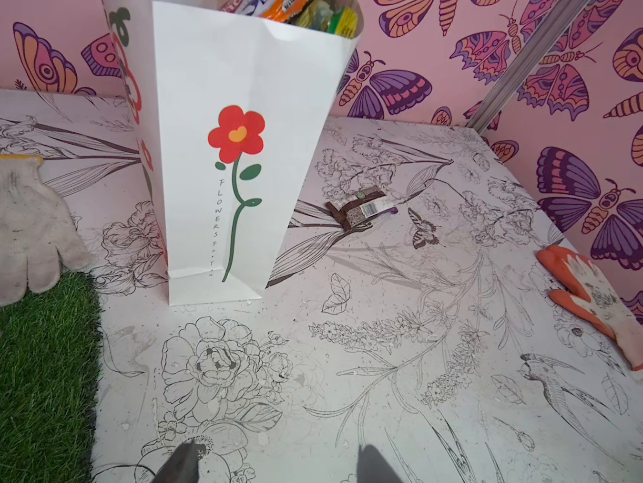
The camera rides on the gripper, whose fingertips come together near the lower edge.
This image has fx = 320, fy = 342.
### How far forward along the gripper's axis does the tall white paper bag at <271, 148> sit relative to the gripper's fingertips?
That'd be 18.7 cm.

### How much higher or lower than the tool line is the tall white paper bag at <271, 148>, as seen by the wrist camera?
That's 6.3 cm up, gripper frame.

